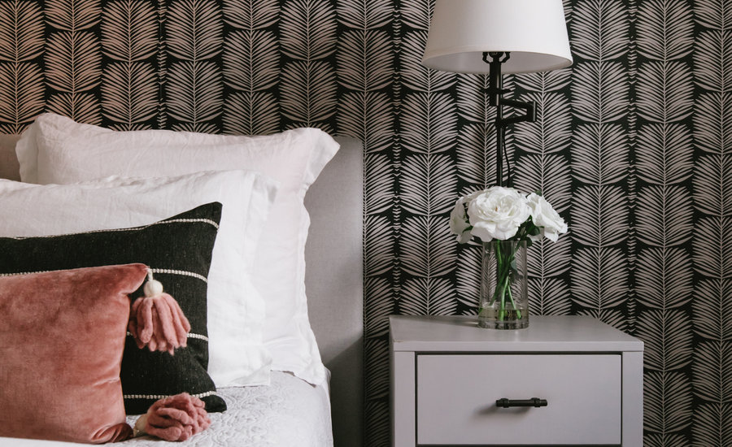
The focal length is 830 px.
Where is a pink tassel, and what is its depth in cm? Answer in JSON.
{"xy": [158, 320], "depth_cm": 127.1}
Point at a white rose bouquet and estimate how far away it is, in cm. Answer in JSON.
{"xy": [503, 227], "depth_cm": 162.5}
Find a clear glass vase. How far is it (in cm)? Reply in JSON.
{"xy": [503, 286], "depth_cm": 169.8}
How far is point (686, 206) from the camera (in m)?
1.948
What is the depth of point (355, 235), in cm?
191.6
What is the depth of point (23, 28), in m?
2.000
